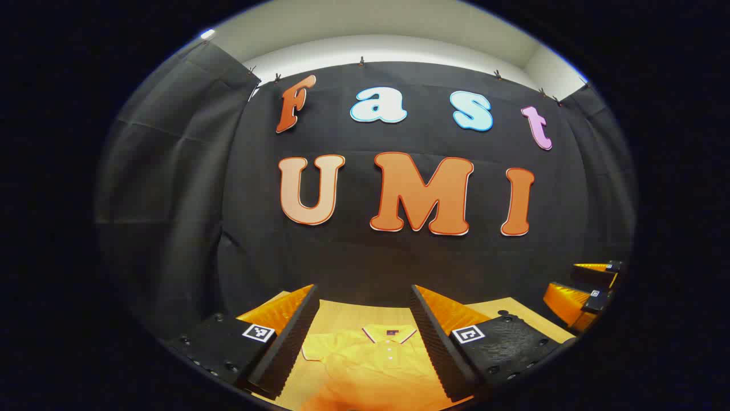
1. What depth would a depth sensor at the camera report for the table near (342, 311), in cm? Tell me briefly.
The camera is 64.6 cm from the table near (342, 311).
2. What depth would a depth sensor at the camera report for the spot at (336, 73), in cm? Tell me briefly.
The camera is 68.3 cm from the spot at (336, 73).
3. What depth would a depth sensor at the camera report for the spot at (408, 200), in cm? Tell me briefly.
The camera is 65.5 cm from the spot at (408, 200).
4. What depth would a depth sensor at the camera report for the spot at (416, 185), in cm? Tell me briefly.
The camera is 65.2 cm from the spot at (416, 185).
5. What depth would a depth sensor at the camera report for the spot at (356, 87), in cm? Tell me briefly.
The camera is 67.8 cm from the spot at (356, 87).
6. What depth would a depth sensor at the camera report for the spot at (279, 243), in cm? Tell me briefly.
The camera is 71.8 cm from the spot at (279, 243).
